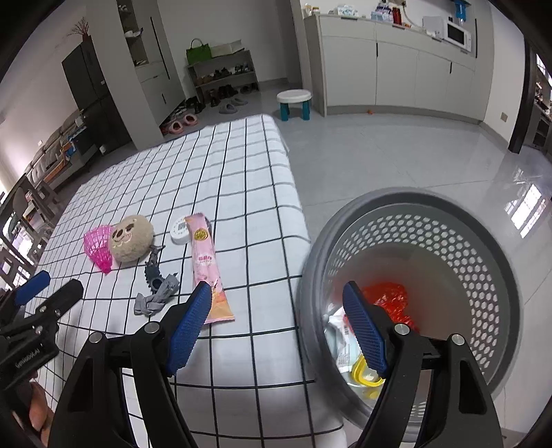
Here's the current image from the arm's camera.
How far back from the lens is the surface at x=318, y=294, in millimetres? I'd estimate 152 millimetres.
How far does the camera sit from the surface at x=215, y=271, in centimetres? 18.6 centimetres or so.
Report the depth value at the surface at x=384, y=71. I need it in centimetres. The camera is 106.9 centimetres from the surface at x=384, y=71.
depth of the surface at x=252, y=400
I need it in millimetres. Estimated at 129 millimetres.
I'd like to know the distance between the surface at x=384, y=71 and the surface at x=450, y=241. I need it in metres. It comes to 1.593 metres.
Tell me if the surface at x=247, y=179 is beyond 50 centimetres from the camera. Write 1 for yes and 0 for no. 0
